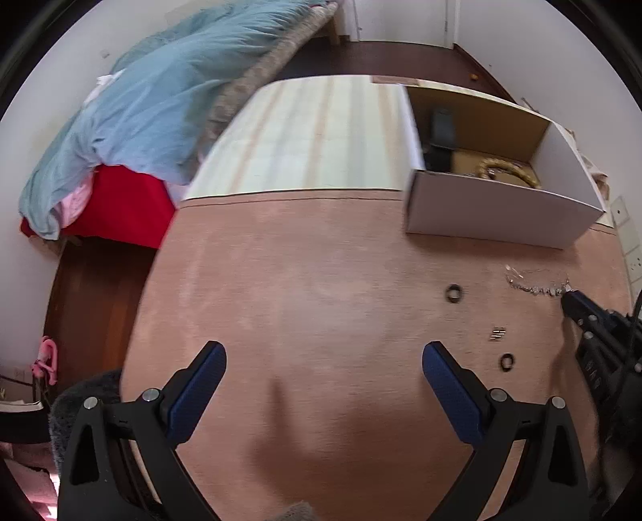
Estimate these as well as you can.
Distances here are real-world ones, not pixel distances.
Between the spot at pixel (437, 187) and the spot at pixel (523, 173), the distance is 17 centimetres.
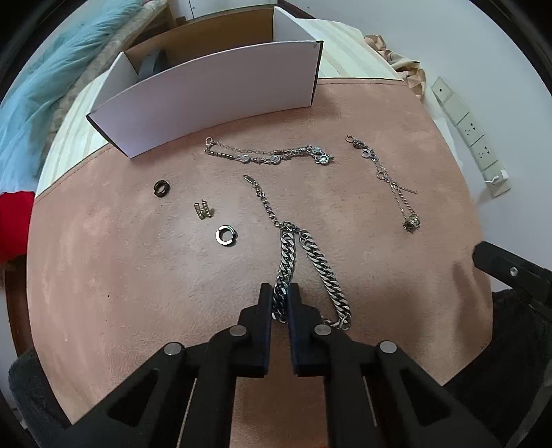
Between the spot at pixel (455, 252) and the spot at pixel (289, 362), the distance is 16 centimetres.
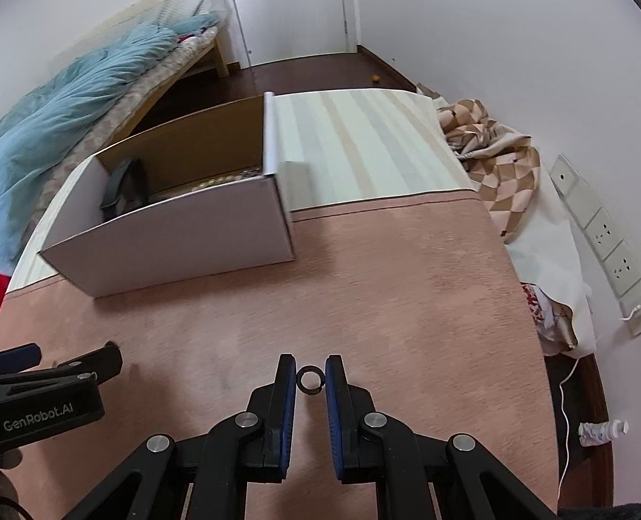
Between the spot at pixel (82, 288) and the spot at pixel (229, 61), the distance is 239 centimetres.
